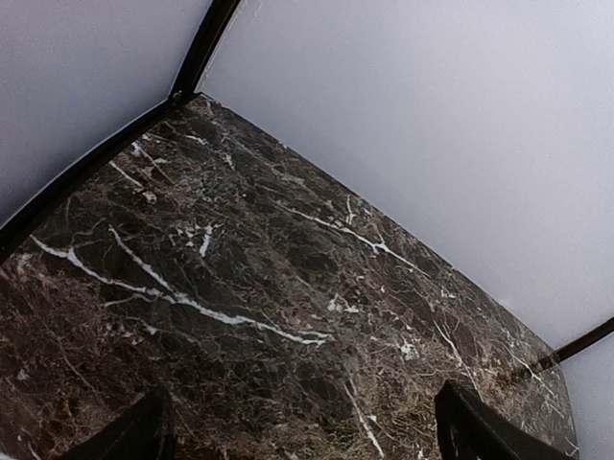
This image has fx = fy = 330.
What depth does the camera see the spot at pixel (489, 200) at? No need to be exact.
~52 centimetres
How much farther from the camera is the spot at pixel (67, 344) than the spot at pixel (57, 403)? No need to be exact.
~3 centimetres
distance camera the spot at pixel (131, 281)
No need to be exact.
~24 centimetres
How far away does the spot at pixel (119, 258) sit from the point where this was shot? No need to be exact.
~24 centimetres
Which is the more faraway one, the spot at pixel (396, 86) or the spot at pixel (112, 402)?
the spot at pixel (396, 86)
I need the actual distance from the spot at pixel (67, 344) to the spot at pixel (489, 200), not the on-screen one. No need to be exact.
~62 centimetres
